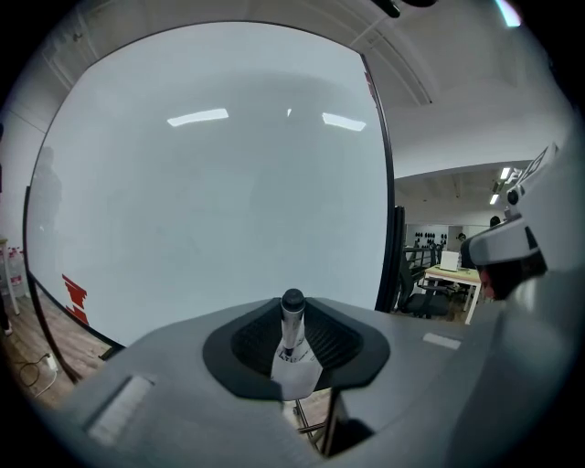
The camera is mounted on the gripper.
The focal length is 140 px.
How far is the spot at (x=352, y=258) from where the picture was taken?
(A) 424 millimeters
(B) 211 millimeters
(B) 211 millimeters
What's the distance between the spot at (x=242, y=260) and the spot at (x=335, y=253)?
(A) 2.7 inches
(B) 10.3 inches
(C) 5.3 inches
(C) 5.3 inches
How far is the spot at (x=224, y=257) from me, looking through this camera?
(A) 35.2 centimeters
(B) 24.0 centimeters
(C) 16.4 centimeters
(C) 16.4 centimeters
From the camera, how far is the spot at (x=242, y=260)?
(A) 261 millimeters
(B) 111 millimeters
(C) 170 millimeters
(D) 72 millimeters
(C) 170 millimeters
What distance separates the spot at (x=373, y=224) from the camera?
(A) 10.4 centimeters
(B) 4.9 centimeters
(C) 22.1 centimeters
(C) 22.1 centimeters
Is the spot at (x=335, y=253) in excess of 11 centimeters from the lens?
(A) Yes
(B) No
(A) Yes
